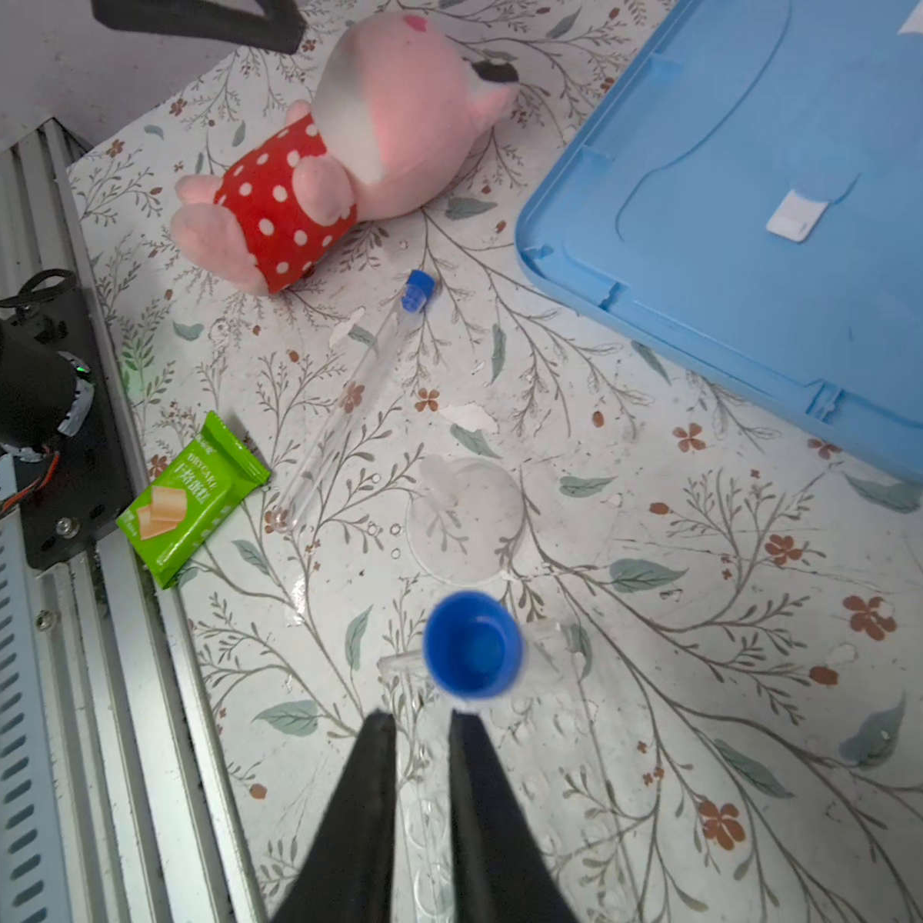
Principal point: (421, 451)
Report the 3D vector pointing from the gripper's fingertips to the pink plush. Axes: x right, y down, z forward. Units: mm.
(-27, -195, 173)

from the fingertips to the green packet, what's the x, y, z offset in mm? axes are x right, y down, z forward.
(-115, -38, 192)

